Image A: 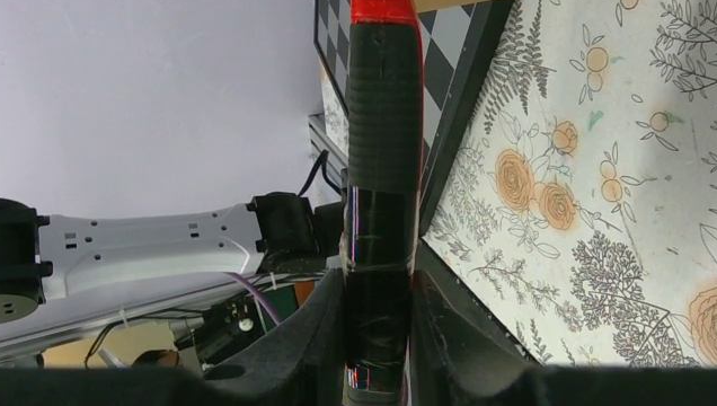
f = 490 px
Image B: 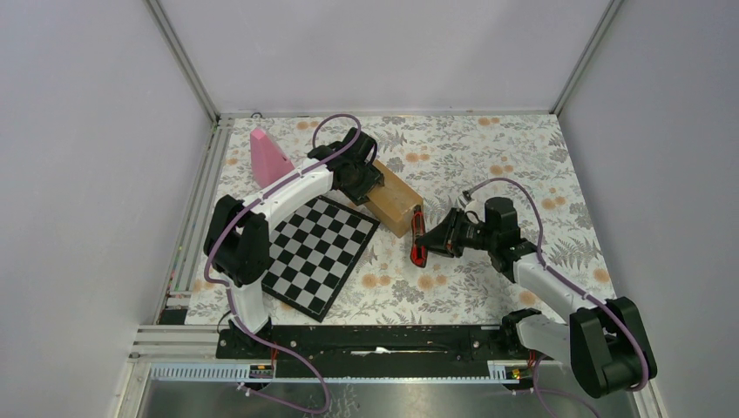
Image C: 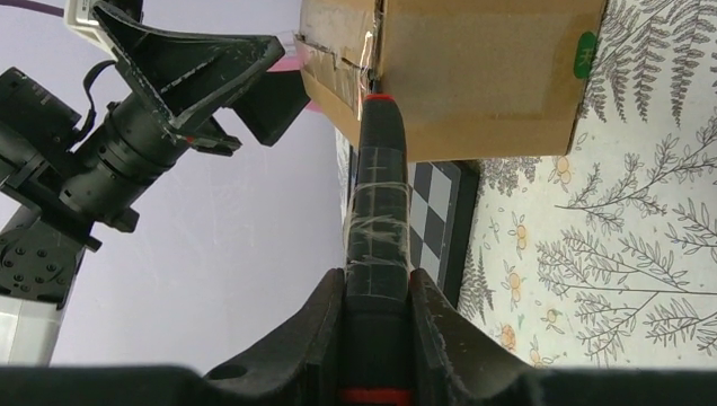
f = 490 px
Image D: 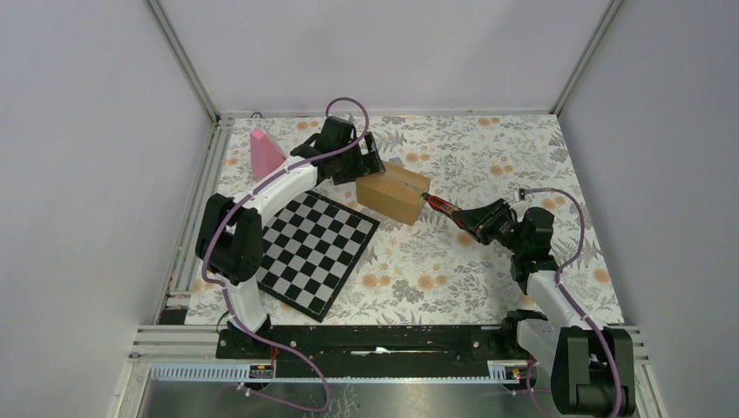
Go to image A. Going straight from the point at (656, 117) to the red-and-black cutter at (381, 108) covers 145 millimetres.
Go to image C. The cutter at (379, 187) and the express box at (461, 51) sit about 112 millimetres from each other.
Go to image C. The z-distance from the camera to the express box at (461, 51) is 226 millimetres.
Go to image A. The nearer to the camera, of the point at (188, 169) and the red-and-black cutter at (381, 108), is the red-and-black cutter at (381, 108).
